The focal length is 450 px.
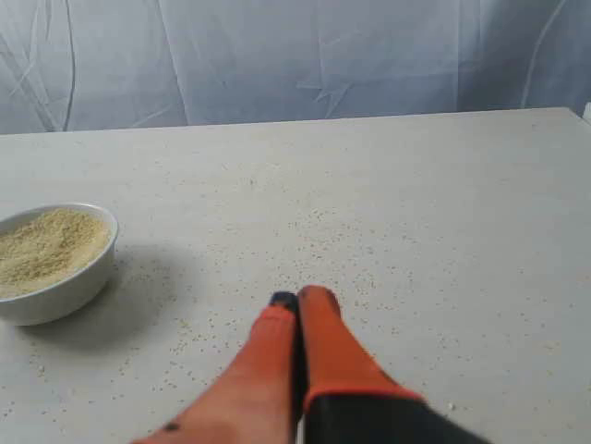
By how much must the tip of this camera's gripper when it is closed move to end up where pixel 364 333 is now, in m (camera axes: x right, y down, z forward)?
(0.050, 0.063, 0.218)

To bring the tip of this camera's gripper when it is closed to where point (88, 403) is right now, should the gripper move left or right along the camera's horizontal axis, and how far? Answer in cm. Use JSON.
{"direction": "left", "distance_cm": 13.7}

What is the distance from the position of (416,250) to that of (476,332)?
9.7cm

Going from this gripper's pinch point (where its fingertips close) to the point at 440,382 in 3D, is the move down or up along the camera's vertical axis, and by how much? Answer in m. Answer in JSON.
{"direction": "down", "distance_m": 0.084}

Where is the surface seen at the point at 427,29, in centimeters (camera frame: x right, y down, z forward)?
(20.3, -26.5, 70.1)

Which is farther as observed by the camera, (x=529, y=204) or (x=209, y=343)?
(x=529, y=204)

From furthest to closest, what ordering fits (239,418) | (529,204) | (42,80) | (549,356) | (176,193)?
(42,80) > (176,193) > (529,204) > (549,356) > (239,418)

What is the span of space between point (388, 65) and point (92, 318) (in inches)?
22.65

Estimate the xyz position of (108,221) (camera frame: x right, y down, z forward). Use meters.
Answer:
(-0.159, 0.016, 0.393)

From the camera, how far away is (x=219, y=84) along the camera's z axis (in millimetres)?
775

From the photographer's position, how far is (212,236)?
1.469 feet

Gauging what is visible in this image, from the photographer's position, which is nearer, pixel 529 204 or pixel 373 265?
pixel 373 265

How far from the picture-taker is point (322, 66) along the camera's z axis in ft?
2.441

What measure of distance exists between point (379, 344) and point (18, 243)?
0.304 metres

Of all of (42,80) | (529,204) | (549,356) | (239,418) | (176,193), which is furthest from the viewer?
(42,80)

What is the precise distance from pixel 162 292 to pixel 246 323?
0.083 meters

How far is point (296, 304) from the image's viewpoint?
0.354 feet

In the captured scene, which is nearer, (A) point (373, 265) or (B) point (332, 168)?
(A) point (373, 265)

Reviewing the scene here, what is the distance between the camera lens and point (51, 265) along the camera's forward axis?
1.204ft

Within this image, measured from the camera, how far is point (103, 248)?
1.197ft

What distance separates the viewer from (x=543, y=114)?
25.28 inches

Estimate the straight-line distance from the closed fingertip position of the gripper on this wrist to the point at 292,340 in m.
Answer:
0.028

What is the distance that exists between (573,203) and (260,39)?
501 mm

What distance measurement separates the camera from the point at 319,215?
18.46 inches

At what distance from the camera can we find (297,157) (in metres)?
0.576

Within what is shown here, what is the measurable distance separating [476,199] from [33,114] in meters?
0.778

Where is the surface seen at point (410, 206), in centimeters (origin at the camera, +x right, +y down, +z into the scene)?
(12.0, 0.4, 47.2)
